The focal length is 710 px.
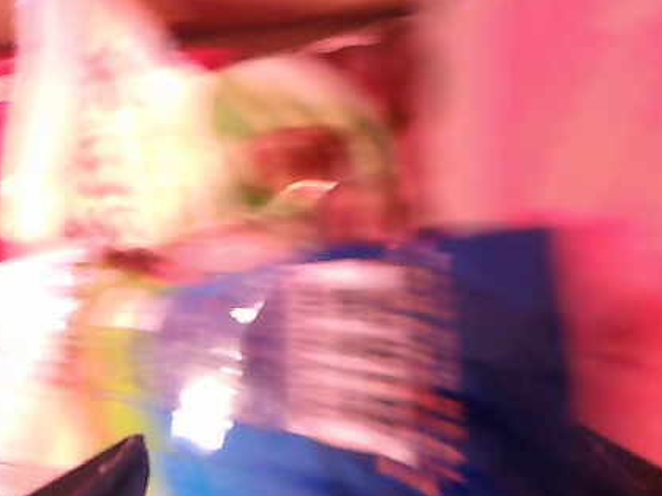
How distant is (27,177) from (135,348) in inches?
2.70

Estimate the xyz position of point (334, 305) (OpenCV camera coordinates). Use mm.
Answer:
(1, 12, 143)

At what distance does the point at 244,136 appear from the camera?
7.63 inches

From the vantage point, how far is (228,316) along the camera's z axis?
0.16 metres

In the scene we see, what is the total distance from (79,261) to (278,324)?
3.63 inches

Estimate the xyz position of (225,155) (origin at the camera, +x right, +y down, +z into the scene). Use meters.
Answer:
(-0.029, -0.025, 0.195)

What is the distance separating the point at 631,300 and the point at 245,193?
0.356ft

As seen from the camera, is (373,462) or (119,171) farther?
(119,171)

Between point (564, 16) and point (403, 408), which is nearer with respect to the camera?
point (403, 408)

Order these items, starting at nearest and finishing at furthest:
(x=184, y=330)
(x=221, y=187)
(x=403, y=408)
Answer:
(x=403, y=408)
(x=184, y=330)
(x=221, y=187)

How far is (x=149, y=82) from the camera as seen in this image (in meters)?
0.20

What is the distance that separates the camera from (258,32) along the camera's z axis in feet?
0.79

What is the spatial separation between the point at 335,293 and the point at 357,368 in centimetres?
1.6

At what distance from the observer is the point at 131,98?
0.648ft

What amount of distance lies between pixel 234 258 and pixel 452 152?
0.07 metres

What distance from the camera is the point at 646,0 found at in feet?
0.68

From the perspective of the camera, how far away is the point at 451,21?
0.23 meters

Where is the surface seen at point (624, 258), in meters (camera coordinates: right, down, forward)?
(0.080, 0.003, 0.196)

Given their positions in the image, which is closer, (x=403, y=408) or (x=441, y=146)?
(x=403, y=408)

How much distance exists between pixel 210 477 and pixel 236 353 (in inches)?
1.14

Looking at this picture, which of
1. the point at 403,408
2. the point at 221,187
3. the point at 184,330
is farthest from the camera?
the point at 221,187

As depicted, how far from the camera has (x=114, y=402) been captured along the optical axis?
180mm

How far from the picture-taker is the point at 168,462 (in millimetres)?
164
